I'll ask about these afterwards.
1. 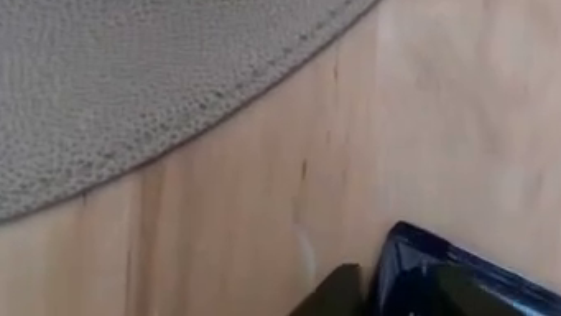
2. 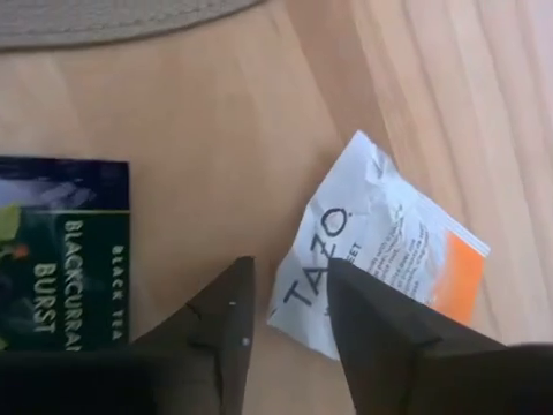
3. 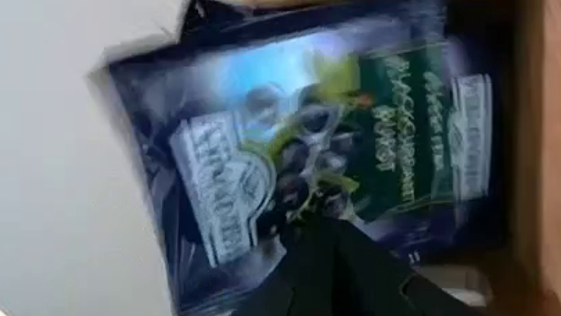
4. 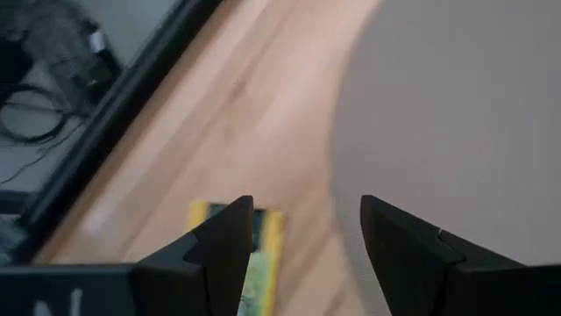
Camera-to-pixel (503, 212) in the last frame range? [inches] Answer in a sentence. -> Seen from the camera, pixel (503, 212) in the last frame lies at a depth of 6 in.
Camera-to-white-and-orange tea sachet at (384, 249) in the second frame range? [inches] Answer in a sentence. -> The camera depth at the white-and-orange tea sachet at (384, 249) in the second frame is 5 in.
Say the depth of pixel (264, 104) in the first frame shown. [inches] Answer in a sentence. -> In camera coordinates, pixel (264, 104) in the first frame shown has a depth of 4 in.
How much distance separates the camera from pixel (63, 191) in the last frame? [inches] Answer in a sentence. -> The distance between the lens and pixel (63, 191) in the last frame is 8 in.
